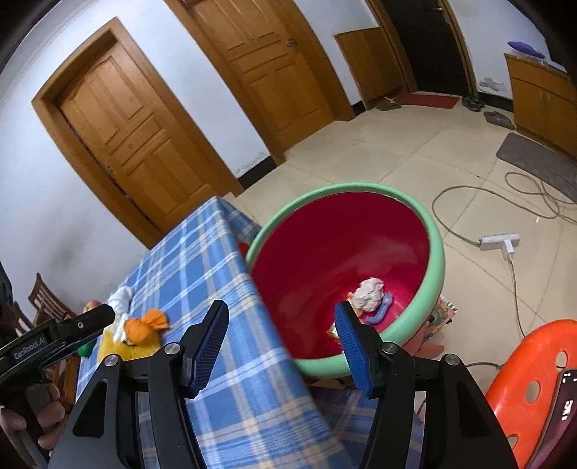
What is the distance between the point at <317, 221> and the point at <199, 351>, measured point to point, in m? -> 0.286 meters
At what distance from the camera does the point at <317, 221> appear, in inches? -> 13.2 inches
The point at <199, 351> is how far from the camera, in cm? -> 7.3 centimeters
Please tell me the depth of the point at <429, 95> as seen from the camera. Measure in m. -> 1.587 meters
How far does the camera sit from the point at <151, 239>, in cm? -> 172.6 centimeters
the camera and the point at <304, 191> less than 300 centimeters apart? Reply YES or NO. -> YES
